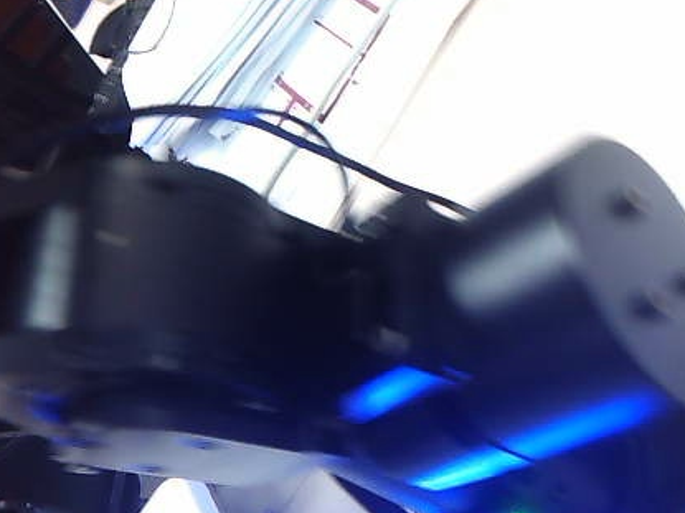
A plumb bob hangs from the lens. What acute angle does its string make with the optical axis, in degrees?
50 deg

